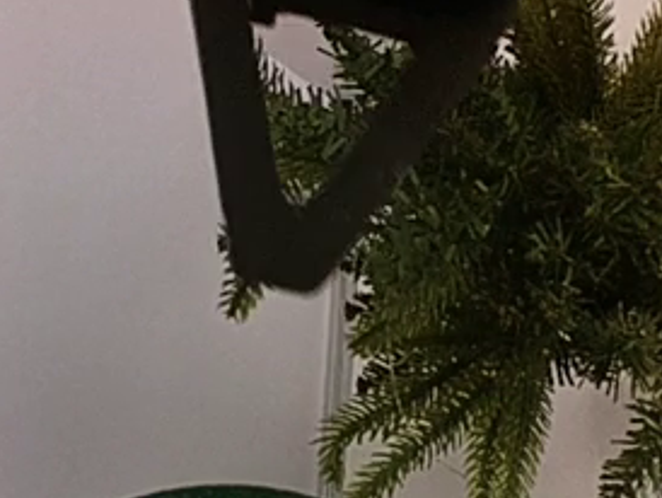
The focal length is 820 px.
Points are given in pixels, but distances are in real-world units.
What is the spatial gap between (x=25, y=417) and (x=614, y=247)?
44.9cm

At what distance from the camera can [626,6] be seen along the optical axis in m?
0.719

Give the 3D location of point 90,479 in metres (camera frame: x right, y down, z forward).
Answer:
(-0.182, 0.174, 0.589)

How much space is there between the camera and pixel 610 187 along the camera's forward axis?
280mm

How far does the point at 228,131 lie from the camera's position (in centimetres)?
13.8

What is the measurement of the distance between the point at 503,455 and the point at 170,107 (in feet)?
1.833

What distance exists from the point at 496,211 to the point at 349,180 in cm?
16.2

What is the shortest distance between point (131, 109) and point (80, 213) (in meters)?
0.130

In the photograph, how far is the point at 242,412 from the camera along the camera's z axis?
0.727 metres

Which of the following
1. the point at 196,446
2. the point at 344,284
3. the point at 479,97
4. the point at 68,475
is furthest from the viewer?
the point at 344,284

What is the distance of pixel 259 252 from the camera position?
13.1cm

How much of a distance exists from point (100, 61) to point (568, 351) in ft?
1.878

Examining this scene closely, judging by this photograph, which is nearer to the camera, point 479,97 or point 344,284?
point 479,97

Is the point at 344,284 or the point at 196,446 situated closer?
the point at 196,446

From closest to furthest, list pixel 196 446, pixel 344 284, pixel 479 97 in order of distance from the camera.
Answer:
pixel 479 97, pixel 196 446, pixel 344 284

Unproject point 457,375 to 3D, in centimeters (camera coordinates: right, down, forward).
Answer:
(5.1, 4.9, 32.2)

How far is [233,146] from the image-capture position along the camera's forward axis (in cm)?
13.7

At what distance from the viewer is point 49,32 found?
703mm

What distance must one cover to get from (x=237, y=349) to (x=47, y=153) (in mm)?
246

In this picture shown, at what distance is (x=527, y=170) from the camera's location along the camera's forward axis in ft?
0.943

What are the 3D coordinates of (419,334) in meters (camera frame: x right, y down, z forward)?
(0.035, 0.033, 0.322)

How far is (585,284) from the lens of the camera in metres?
0.289
